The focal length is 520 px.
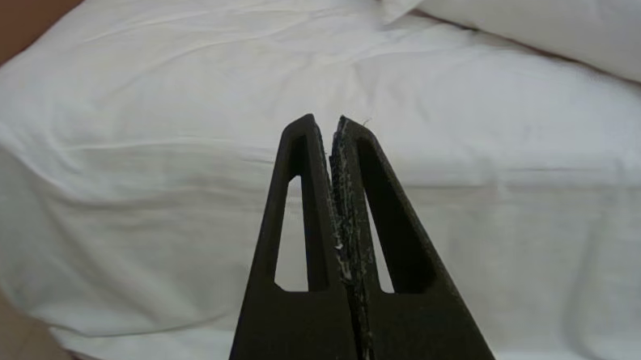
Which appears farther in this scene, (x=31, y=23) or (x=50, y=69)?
(x=31, y=23)

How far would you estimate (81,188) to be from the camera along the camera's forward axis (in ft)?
1.51

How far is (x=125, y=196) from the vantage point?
1.514ft

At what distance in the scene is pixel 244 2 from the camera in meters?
0.69

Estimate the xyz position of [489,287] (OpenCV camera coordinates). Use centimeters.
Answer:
(15.8, 10.2, 50.6)

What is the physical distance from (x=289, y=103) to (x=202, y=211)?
0.12 meters

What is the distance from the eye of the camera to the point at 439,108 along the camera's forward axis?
47.5 cm

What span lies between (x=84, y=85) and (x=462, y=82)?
1.190 ft

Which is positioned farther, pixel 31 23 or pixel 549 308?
pixel 31 23

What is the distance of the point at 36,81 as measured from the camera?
1.598ft

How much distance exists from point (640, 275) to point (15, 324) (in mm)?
976

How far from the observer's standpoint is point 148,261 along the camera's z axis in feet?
1.62

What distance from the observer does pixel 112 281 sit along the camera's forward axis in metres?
0.51

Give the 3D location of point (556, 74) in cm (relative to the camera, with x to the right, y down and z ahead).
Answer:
(23.0, -10.3, 51.8)

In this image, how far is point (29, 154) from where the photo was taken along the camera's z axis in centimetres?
45.1

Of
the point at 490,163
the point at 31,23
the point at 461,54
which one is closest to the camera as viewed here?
the point at 490,163

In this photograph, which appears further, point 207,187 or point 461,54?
point 461,54

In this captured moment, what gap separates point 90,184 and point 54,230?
6.8 cm

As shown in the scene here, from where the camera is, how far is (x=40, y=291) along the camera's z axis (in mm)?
533

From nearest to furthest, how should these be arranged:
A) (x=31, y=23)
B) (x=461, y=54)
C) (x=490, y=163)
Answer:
(x=490, y=163), (x=461, y=54), (x=31, y=23)

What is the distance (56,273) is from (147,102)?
0.20m

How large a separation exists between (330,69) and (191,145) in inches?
6.36

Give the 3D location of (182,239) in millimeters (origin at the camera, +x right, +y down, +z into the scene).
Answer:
(-129, 55, 480)
